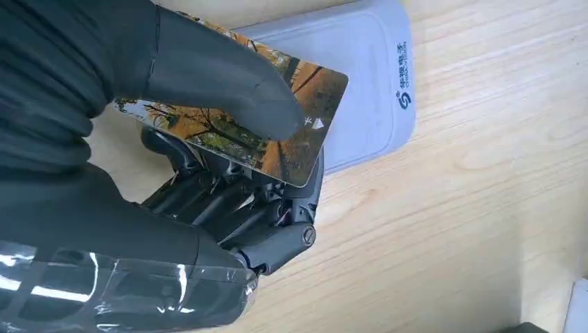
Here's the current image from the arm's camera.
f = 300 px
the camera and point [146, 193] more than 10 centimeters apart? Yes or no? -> Yes.
